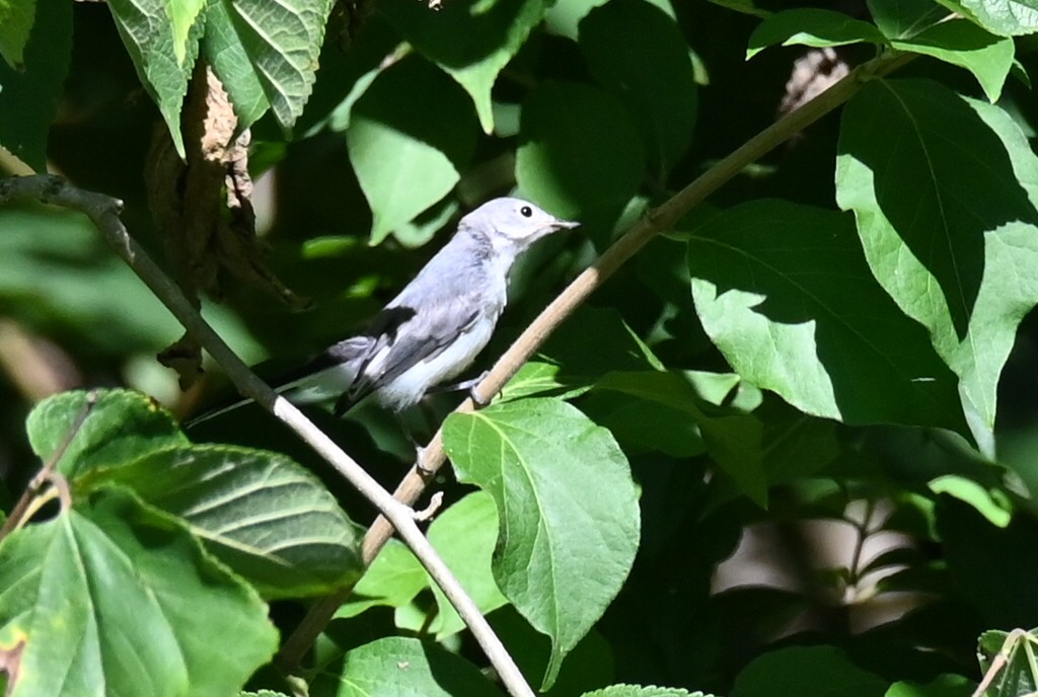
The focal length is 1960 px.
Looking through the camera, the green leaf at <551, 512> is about 19 inches away.
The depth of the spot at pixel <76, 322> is 25 inches.
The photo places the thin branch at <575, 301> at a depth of 20 inches.
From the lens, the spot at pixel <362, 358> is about 26 inches away.
